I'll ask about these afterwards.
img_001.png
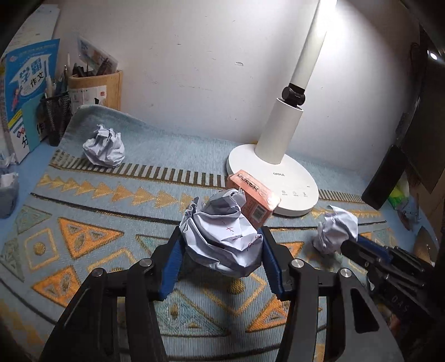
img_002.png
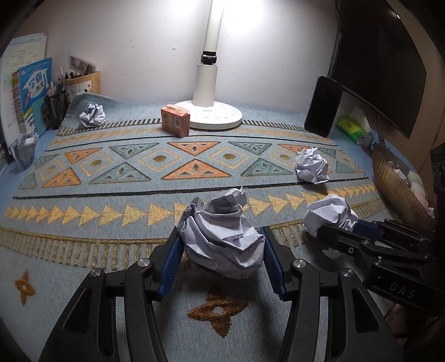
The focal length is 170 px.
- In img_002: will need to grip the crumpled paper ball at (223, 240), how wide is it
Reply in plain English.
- About 4.6 centimetres across.
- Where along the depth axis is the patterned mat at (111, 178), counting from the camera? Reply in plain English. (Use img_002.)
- It's 17.9 centimetres away.
